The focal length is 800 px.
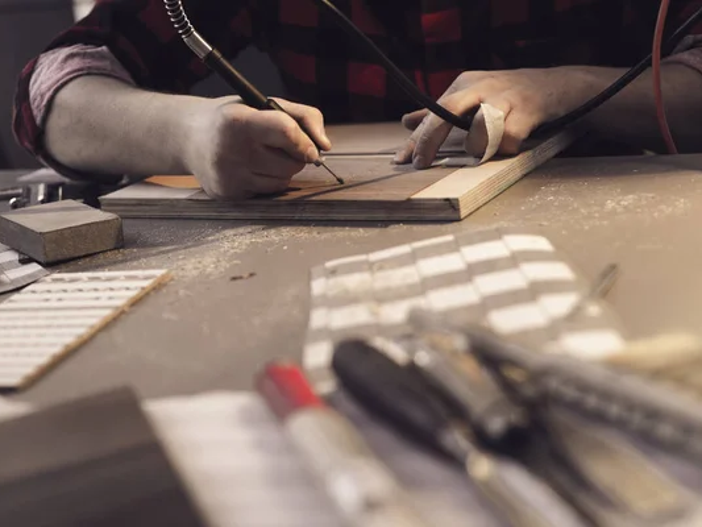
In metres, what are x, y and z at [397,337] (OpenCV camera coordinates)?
(0.03, 0.04, 0.47)

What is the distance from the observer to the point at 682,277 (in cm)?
58

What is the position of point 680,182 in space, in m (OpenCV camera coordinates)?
(0.33, -0.08, 0.81)

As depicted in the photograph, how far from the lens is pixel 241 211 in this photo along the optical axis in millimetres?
858

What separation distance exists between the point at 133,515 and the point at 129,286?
36cm

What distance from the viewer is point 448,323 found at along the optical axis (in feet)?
1.42

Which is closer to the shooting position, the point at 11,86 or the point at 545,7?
the point at 545,7

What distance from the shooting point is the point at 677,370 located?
39 centimetres

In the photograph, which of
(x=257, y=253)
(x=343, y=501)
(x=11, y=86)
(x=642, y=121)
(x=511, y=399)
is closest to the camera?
(x=343, y=501)

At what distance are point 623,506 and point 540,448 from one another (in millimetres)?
50

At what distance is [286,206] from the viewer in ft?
2.73

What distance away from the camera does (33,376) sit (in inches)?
20.0

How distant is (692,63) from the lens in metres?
1.07

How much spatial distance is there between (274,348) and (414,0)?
0.88 metres

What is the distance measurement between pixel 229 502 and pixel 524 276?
272 mm

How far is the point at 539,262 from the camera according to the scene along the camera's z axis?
56cm

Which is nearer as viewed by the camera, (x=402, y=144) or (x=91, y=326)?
(x=91, y=326)

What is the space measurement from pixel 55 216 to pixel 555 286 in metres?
0.52

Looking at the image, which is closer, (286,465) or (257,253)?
(286,465)

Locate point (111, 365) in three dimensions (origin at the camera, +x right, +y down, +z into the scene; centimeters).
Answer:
(-16, 7, 52)

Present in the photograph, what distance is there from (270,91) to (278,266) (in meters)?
1.17

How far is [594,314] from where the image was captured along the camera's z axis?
0.47 metres

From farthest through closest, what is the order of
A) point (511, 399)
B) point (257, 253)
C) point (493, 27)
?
point (493, 27) > point (257, 253) > point (511, 399)
